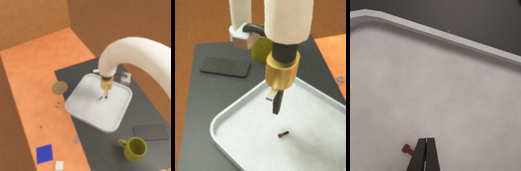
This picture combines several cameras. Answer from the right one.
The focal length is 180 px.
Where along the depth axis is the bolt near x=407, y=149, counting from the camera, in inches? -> 7.9 inches
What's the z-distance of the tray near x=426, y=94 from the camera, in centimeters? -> 20.4 centimeters
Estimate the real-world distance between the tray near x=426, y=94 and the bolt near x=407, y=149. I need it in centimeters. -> 6.5 centimeters
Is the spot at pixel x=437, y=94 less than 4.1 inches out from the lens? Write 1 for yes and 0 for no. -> 0
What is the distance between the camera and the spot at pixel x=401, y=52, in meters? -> 0.200 meters
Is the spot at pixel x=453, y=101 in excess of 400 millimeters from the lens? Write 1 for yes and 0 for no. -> 0
